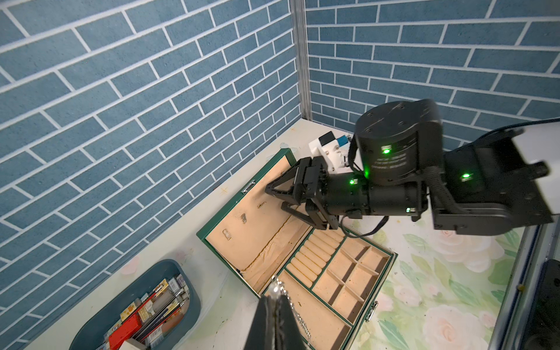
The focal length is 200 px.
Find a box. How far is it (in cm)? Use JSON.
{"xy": [331, 269], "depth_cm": 39.1}
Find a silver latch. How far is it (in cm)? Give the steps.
Location: (374, 306)
Edge pixels: (366, 321), (376, 301)
Apparent size = sqrt((376 - 366)^2 + (321 - 301)^2) = 22 px
Physical size: about 4.3 cm
Distance = focal length * physical size / apparent size = 200 * 4.3 / 22 = 39.1 cm
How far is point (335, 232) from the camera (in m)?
0.435
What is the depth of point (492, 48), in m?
0.403
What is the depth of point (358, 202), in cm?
23.7
